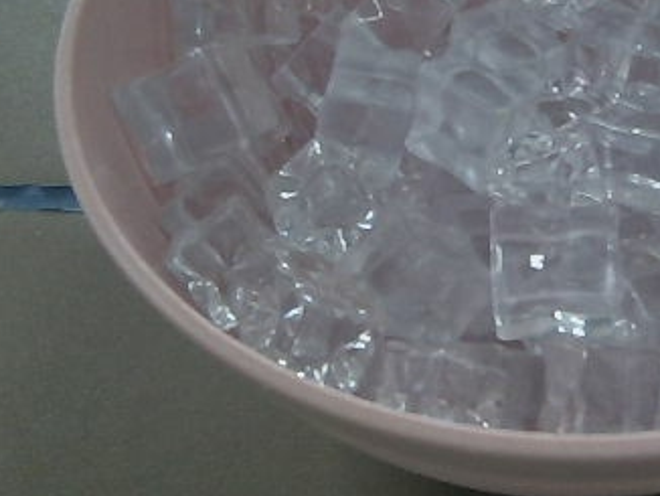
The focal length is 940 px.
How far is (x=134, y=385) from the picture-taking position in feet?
0.86

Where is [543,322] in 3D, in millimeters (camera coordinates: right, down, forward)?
(39, 14, 170)

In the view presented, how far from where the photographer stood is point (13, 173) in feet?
1.03

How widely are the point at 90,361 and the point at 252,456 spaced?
0.06m

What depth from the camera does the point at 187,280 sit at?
179 millimetres

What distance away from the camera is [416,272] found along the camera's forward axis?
18.0 centimetres

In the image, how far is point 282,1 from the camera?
23.2 cm

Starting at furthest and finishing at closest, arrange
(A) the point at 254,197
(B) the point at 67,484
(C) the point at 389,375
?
(B) the point at 67,484 → (A) the point at 254,197 → (C) the point at 389,375

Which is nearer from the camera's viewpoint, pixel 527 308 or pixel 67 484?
pixel 527 308

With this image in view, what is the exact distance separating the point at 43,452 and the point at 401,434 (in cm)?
14.5

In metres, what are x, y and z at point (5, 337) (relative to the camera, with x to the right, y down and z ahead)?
(-0.089, 0.024, 0.278)

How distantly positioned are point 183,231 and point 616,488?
94 millimetres

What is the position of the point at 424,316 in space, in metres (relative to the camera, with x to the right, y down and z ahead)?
(0.017, 0.013, 0.174)

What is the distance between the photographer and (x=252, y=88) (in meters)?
0.21

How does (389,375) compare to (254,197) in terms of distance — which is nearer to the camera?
(389,375)

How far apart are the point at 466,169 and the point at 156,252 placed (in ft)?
0.22

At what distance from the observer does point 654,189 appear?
0.640 feet

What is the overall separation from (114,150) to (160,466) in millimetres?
91

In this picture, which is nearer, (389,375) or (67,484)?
(389,375)

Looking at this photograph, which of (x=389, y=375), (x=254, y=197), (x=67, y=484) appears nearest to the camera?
(x=389, y=375)

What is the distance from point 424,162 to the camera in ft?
0.69

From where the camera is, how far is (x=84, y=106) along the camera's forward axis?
18.8 cm
